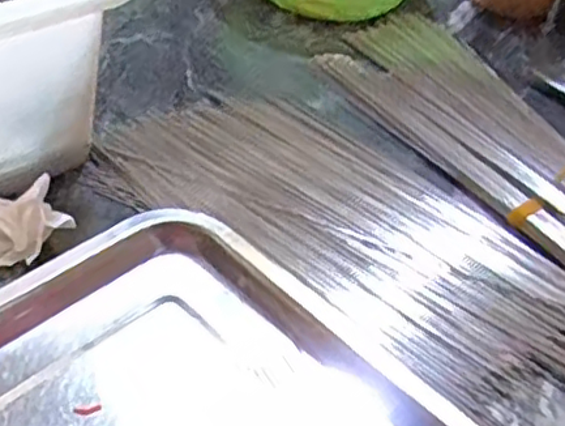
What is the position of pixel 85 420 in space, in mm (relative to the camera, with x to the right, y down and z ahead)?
(-95, 99, 367)

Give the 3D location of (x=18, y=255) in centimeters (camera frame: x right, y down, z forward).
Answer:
(-14.8, 2.4, 42.4)

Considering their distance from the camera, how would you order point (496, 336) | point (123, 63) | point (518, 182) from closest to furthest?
1. point (496, 336)
2. point (518, 182)
3. point (123, 63)

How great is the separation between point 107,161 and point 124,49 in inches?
6.41

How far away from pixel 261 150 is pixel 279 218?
7.0cm

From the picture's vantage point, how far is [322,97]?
590mm

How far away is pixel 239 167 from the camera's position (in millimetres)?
504

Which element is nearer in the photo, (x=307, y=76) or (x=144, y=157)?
(x=144, y=157)

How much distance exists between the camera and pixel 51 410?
36.8cm

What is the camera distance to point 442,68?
626 mm

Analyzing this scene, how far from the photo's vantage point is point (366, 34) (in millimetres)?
679

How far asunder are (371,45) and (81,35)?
0.974 ft

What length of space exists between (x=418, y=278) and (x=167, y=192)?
16.2 centimetres

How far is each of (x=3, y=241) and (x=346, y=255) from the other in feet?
0.644

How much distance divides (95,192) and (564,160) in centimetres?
31.9

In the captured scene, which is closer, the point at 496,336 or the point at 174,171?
the point at 496,336

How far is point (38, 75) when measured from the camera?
0.444 meters

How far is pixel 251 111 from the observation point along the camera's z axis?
561 millimetres

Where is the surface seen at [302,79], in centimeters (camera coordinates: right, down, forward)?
(1.5, -10.7, 60.8)

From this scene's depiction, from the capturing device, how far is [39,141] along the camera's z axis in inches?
18.20

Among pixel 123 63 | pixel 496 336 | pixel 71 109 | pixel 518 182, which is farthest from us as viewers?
pixel 123 63

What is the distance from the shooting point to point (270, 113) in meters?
0.564

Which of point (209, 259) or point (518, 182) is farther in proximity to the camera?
point (518, 182)
